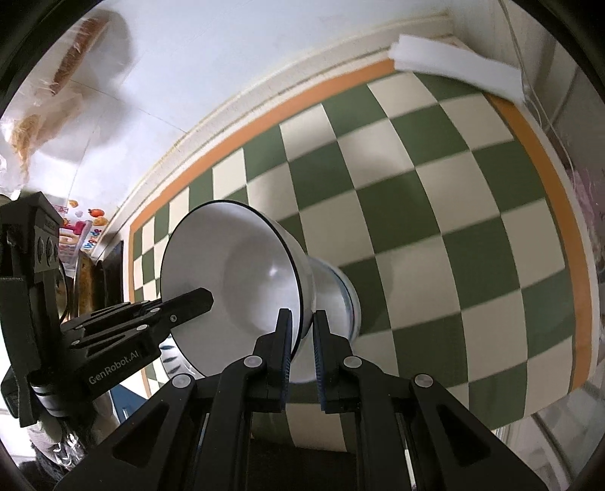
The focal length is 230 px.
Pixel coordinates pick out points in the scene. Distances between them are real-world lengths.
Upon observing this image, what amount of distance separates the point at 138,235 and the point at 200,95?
0.410 metres

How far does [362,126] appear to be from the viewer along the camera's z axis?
0.258m

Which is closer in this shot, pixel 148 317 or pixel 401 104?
pixel 148 317

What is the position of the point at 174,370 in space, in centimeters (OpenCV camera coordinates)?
(-22.3, 19.7, 33.0)

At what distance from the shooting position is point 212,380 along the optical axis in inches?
2.77

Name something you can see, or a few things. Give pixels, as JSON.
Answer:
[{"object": "folded white cloth", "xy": [454, 64]}]

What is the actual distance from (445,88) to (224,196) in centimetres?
37.2

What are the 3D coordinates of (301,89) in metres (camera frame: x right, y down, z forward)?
(-0.003, -0.276, 0.314)

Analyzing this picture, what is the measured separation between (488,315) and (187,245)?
0.272 m

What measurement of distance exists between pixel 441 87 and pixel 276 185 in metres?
0.273

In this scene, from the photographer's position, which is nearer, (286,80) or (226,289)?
(226,289)

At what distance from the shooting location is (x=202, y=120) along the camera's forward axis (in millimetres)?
364

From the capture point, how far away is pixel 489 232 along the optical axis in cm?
18.0

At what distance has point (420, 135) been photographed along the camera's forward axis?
22.2cm

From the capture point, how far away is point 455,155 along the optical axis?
20.1 cm

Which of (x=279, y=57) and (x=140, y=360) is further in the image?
(x=279, y=57)

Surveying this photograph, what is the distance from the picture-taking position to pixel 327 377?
7.2 centimetres

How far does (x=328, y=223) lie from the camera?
26.7 cm
